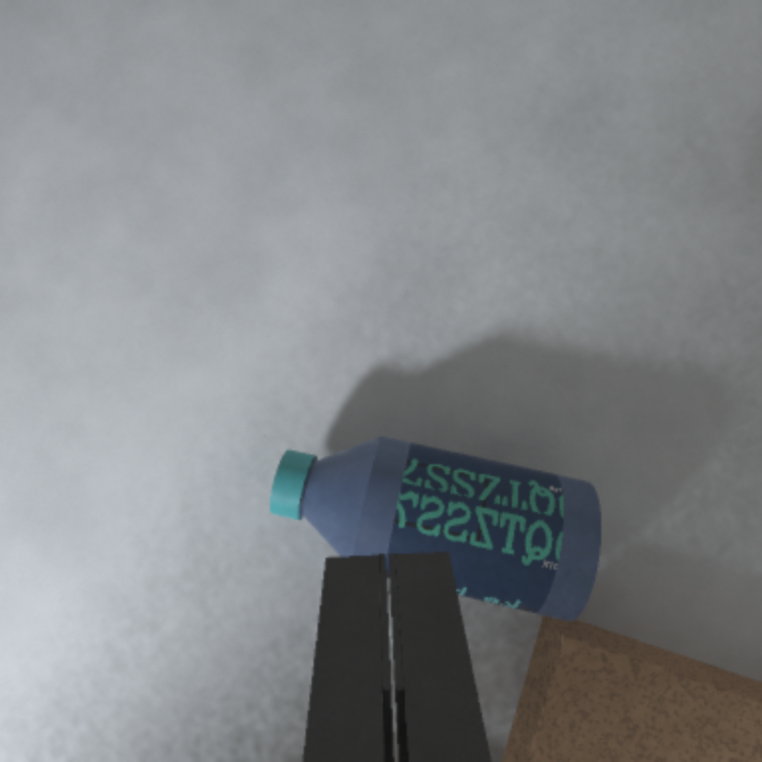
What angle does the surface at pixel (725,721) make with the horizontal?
~0 deg.
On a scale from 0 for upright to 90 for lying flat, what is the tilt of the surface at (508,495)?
~52 deg.
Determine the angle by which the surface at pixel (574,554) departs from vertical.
~86 deg.
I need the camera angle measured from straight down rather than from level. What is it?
~6 deg.
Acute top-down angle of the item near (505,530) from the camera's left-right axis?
~12 deg.
